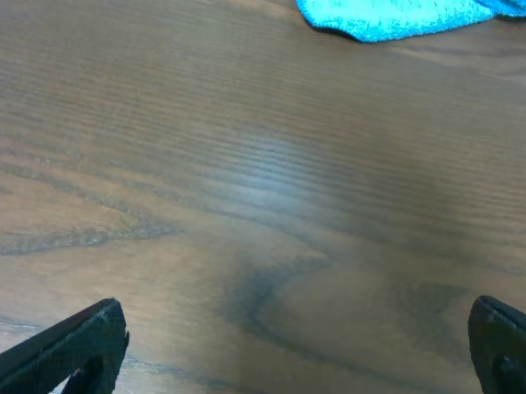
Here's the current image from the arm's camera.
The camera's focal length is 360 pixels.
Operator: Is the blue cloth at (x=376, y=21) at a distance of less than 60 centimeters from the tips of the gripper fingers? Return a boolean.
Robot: true
